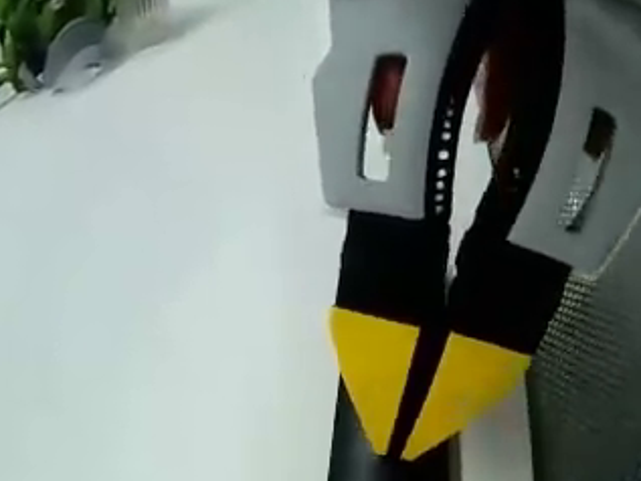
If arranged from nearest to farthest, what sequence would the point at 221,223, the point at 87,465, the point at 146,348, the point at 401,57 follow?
the point at 401,57
the point at 87,465
the point at 146,348
the point at 221,223

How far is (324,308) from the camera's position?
17.8 centimetres

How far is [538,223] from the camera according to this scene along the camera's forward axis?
8.1cm

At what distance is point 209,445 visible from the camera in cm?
13.8

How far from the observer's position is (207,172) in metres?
0.26

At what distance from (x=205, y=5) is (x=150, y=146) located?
23.72 inches

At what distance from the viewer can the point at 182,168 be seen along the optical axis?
0.889ft

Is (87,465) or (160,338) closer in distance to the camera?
(87,465)

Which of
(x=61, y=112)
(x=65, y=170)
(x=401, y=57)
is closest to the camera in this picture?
(x=401, y=57)

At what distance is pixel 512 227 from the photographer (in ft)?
0.27

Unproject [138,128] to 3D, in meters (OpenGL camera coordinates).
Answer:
(-0.155, 0.098, -0.331)

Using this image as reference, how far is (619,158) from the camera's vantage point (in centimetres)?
7.1

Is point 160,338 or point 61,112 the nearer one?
point 160,338

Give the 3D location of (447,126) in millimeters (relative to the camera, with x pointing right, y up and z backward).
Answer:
(26, 25, -86)

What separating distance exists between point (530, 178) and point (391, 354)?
5.1 centimetres

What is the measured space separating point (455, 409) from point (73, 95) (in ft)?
1.76

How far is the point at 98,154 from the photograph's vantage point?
0.31 meters

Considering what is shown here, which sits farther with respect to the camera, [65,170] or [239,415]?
[65,170]

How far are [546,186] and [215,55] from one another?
0.46 metres

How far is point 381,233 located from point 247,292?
0.361 feet

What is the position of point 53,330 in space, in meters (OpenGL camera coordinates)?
(-0.138, -0.038, -0.184)

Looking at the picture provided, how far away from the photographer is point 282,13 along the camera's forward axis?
1.946ft
